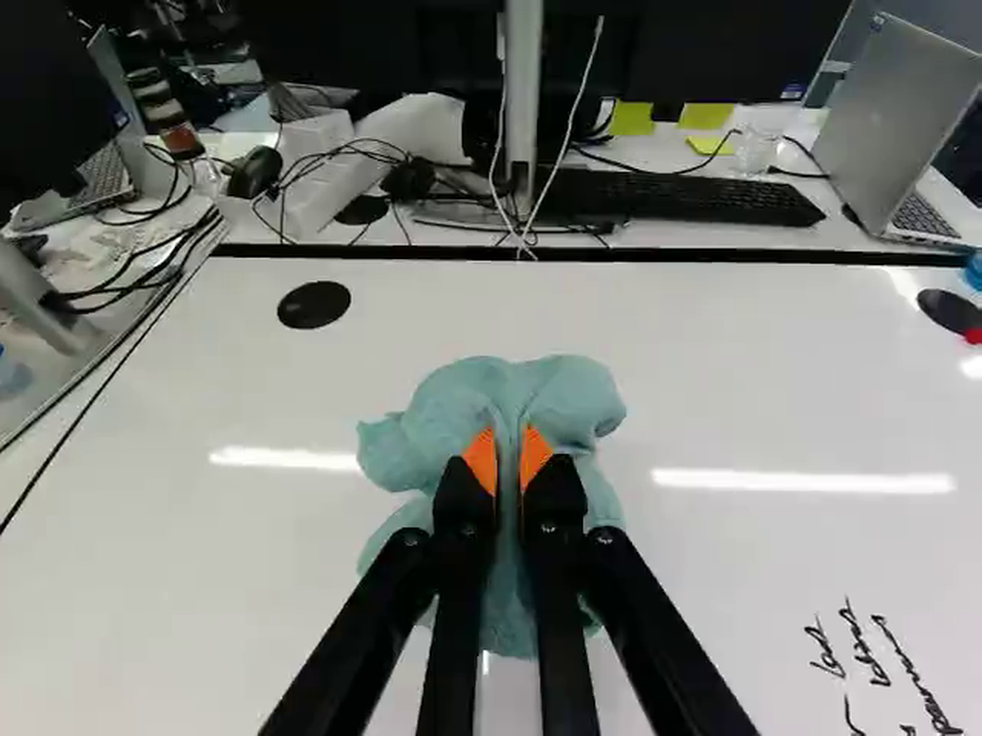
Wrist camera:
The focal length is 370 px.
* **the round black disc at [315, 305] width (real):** 9.2 cm
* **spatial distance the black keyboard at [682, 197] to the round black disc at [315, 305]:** 55.2 cm
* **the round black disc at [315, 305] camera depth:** 46.3 cm
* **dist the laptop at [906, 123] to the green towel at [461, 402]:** 74.3 cm
